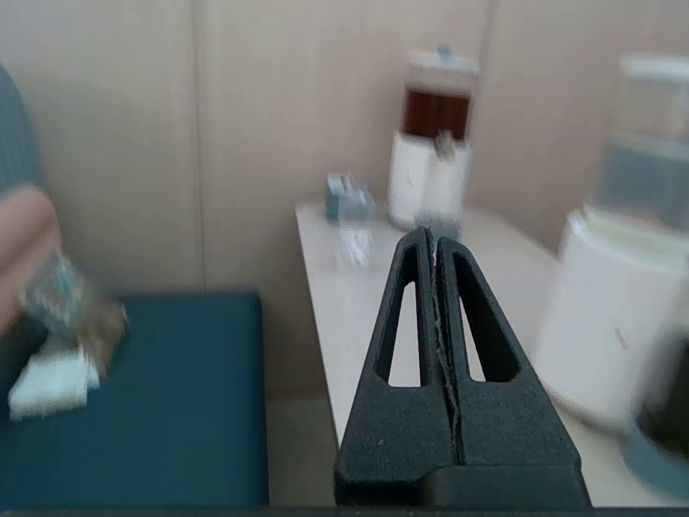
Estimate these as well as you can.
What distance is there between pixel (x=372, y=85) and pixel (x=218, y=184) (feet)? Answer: 1.7 ft.
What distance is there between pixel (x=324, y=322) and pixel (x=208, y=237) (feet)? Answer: 2.5 ft.
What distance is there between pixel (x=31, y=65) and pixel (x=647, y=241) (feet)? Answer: 4.3 ft.
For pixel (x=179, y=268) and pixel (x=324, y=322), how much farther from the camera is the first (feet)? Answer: 2.2 ft.
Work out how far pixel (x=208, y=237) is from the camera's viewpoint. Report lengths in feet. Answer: 4.7 ft.
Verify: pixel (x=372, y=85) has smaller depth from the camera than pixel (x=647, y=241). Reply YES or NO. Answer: NO.
